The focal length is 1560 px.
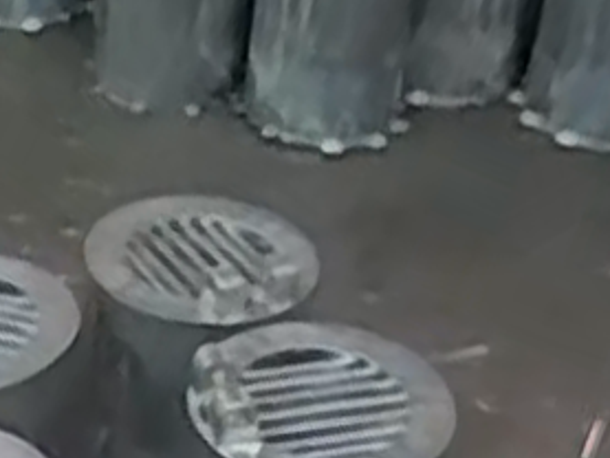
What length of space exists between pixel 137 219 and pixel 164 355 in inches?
2.76

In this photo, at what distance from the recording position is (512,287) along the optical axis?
2.529ft

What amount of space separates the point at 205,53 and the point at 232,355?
401mm

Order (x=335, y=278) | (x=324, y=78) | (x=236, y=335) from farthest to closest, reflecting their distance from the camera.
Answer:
(x=324, y=78) > (x=335, y=278) > (x=236, y=335)

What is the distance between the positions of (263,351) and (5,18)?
526 millimetres

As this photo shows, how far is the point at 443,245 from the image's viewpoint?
0.825 meters

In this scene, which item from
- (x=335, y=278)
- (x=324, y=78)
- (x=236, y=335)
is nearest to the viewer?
(x=236, y=335)

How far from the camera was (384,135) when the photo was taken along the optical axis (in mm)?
919

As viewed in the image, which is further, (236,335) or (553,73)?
(553,73)

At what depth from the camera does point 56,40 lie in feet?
3.354

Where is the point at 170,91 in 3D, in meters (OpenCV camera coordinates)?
(-0.079, -0.082, 0.920)

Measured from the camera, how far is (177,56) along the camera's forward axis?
3.002 feet

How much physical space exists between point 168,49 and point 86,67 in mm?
95

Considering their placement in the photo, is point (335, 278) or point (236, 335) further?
point (335, 278)

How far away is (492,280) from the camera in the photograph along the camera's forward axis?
77.6cm

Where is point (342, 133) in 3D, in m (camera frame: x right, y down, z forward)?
(0.021, -0.056, 0.915)

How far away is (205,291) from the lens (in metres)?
0.573

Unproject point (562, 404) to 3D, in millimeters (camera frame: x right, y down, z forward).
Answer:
(114, 78, 714)

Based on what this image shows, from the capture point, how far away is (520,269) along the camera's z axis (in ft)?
2.636

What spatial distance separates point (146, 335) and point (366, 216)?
1.007ft

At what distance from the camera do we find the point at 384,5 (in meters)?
0.903

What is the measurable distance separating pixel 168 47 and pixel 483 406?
0.318m
